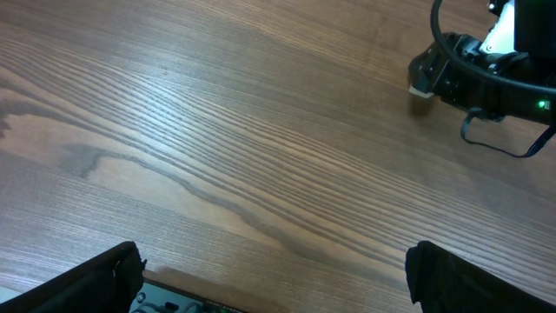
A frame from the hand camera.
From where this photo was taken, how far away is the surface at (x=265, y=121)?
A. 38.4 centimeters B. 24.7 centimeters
A
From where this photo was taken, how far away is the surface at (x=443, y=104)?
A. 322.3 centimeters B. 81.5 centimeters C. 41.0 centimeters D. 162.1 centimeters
C
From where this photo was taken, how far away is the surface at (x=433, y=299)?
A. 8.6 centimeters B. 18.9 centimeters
A
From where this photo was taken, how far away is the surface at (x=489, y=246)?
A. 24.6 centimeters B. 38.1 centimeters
B
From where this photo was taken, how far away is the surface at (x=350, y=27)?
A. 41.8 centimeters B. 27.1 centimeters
A
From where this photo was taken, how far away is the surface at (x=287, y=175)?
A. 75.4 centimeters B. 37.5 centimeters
B
